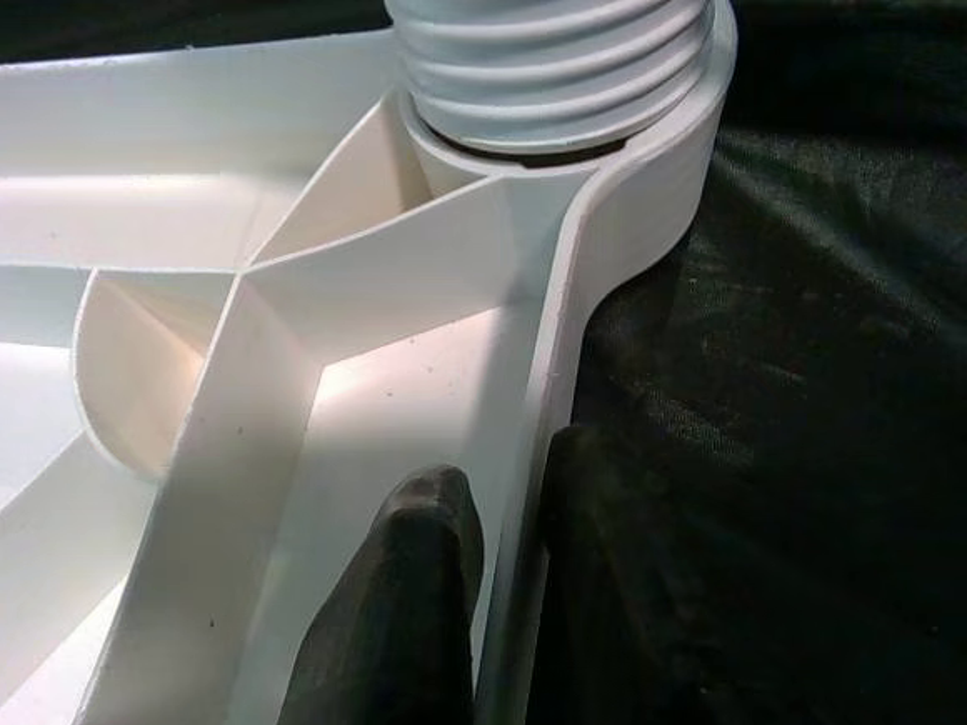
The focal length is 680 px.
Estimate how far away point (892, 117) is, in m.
0.134
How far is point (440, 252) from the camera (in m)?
0.131
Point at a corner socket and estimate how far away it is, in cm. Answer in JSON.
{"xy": [557, 75], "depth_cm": 9.9}
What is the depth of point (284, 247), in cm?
14.1
